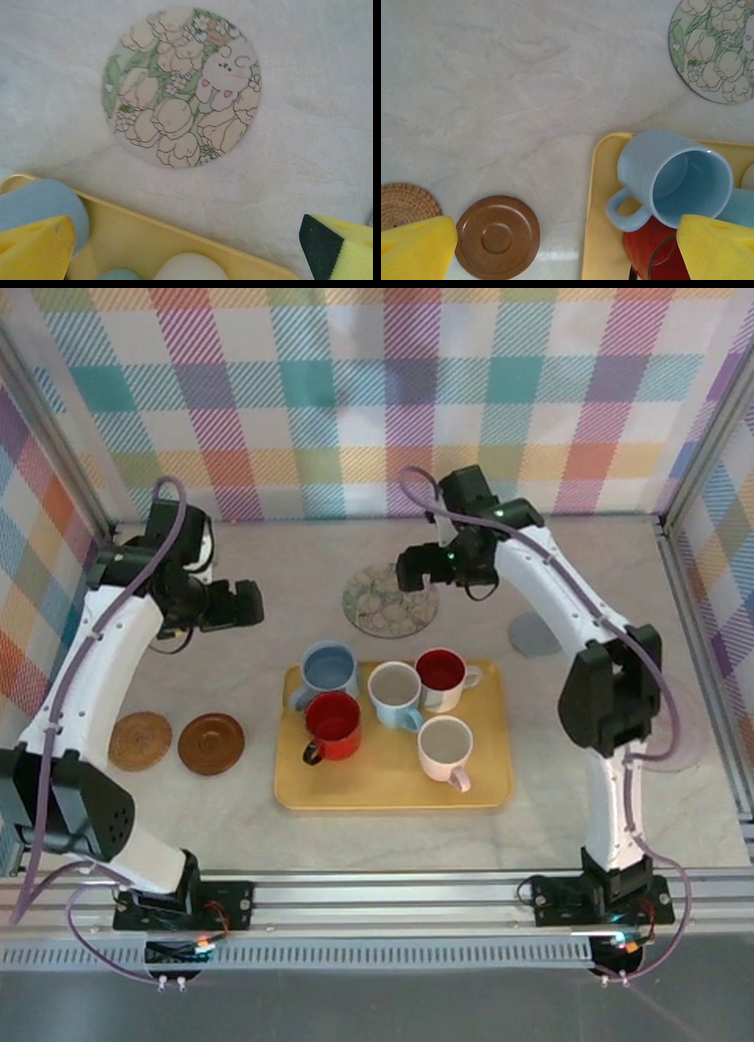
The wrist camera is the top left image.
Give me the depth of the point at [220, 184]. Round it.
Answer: About 25 cm
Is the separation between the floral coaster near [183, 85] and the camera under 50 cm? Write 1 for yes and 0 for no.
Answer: 1
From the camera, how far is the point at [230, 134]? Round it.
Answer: About 24 cm
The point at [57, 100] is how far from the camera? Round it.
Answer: About 29 cm
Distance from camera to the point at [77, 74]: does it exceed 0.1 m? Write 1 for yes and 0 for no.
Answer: 1
